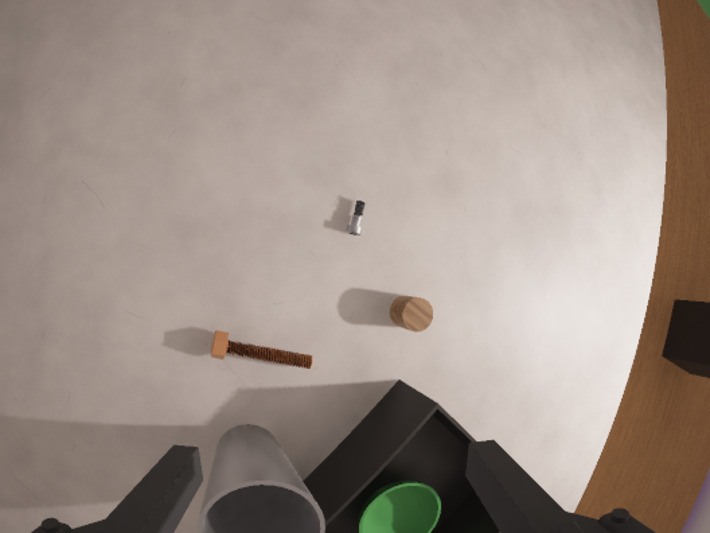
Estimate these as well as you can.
depth at the bolt @ [257, 351]: 29.2 cm.
depth of the bowl @ [398, 516]: 33.8 cm.
the bin @ [416, 462] camera depth: 34.7 cm.
the cylinder @ [412, 312] observed depth: 31.8 cm.
distance camera to the cup @ [258, 513]: 25.3 cm.
the cylinder @ [412, 312] to the bolt @ [257, 351] dist: 12.6 cm.
the spot at [38, 4] depth from viewpoint: 23.4 cm.
